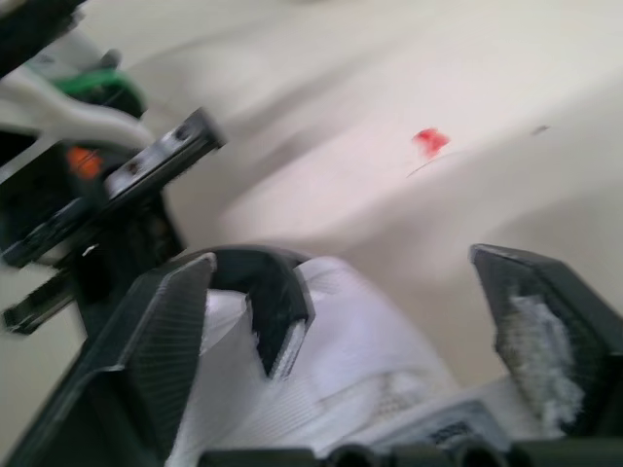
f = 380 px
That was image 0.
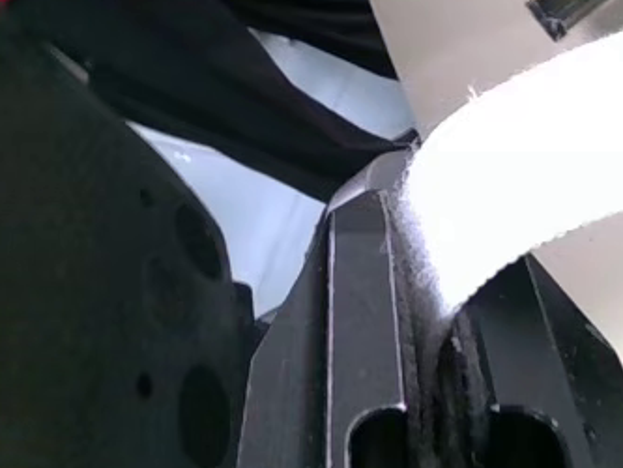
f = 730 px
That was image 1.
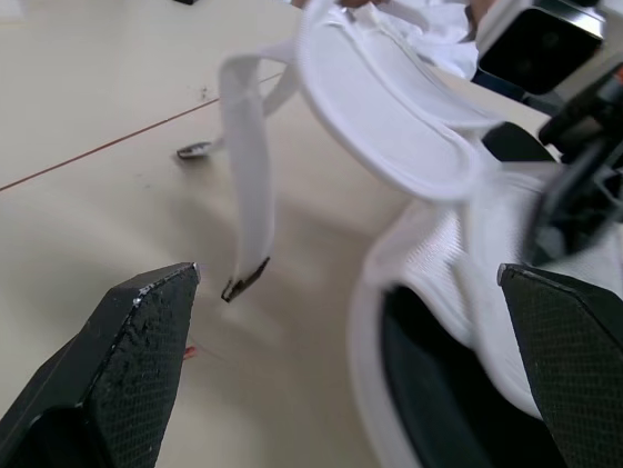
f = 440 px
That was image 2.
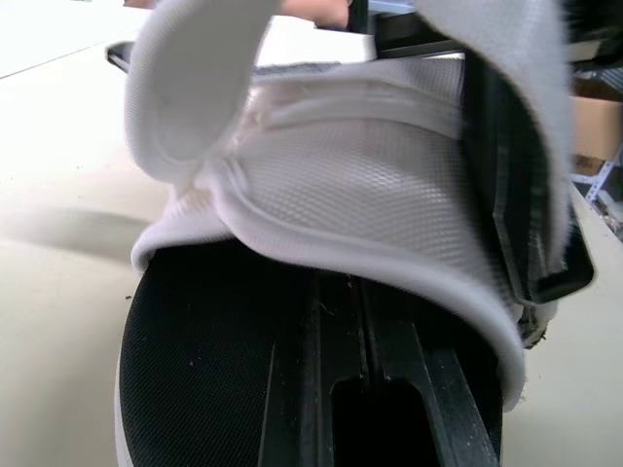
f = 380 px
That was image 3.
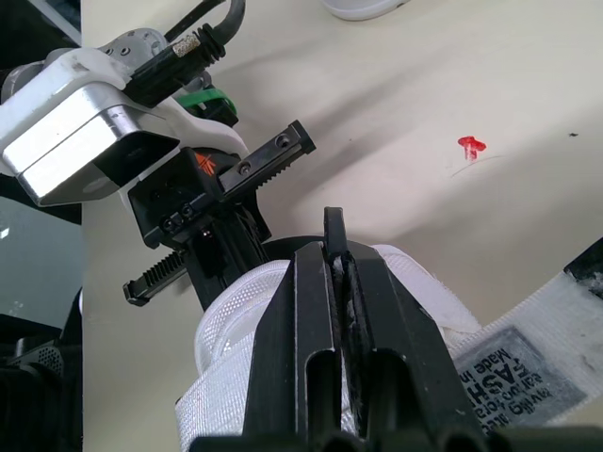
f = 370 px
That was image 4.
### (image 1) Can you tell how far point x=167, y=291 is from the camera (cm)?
24.3

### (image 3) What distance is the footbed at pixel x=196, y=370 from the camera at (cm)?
8.2

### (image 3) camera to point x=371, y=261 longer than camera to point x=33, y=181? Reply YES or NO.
NO

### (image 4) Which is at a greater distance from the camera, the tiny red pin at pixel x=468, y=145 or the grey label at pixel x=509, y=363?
tiny red pin

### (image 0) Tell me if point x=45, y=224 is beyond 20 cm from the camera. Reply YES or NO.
NO

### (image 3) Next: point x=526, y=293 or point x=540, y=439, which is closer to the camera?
point x=526, y=293

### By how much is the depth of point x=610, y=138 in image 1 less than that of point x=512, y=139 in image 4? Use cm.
10.5

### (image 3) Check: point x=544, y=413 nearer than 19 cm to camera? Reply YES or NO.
YES

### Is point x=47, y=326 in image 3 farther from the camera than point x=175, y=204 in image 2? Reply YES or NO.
NO

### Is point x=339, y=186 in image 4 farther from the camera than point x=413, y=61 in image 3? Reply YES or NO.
YES

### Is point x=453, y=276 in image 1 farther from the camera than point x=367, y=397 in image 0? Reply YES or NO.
NO

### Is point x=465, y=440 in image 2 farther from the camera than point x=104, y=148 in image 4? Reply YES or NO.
YES

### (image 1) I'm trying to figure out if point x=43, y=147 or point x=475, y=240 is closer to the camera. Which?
point x=475, y=240

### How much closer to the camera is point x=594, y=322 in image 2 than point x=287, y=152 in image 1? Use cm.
93.7

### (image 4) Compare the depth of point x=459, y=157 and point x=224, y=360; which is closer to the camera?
point x=224, y=360

